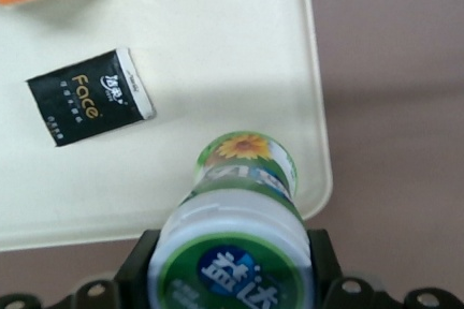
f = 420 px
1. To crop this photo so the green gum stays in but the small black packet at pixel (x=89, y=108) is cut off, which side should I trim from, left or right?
left
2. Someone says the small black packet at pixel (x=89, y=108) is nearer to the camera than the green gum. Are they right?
no
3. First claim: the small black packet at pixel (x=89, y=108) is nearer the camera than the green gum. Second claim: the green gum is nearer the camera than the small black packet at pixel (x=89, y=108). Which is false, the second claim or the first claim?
the first claim
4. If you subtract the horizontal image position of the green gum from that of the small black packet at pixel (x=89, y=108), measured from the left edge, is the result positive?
no
